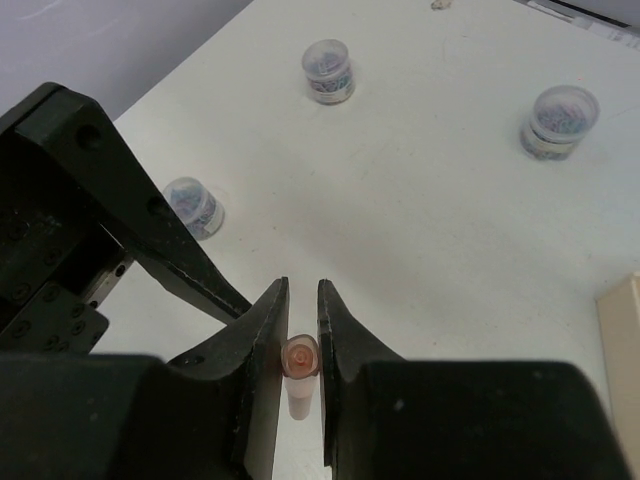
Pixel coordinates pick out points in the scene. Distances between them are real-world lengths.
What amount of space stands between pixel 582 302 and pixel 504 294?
67 mm

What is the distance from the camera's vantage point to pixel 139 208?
13.5 centimetres

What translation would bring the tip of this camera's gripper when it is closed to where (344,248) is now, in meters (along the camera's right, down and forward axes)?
(0.033, -0.014, 0.283)

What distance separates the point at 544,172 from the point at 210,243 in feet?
1.259

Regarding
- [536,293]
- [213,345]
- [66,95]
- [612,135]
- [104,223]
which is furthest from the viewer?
[612,135]

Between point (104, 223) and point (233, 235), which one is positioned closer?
point (104, 223)

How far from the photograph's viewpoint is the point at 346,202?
453mm

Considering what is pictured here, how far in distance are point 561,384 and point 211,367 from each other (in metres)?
0.055

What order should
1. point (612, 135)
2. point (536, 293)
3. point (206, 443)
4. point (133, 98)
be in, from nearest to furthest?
point (206, 443), point (536, 293), point (612, 135), point (133, 98)

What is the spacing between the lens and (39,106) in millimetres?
114

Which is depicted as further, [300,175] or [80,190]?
[300,175]

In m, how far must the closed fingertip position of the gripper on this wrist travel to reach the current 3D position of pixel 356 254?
0.281

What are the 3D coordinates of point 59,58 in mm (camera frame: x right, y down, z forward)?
(-365, -262, 541)

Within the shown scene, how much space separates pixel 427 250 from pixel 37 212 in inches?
13.75

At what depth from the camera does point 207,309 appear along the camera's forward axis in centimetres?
18.0

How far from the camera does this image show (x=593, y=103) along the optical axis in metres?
0.371

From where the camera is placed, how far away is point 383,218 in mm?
434

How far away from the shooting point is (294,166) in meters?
0.489

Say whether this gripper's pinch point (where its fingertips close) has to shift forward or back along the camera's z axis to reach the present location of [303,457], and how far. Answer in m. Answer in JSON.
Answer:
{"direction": "forward", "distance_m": 0.214}

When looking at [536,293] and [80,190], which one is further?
[536,293]

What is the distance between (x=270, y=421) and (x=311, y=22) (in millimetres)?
612

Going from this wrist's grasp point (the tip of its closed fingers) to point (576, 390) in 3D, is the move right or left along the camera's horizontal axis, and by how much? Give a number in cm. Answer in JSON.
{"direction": "right", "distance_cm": 2.8}

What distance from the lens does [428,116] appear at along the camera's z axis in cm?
47.1

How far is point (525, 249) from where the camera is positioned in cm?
38.6

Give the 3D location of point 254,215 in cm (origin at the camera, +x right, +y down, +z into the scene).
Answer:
(-8.0, -3.7, 47.6)

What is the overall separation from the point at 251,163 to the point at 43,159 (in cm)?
39.4

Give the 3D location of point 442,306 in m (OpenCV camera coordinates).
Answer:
(0.120, 0.060, 0.385)
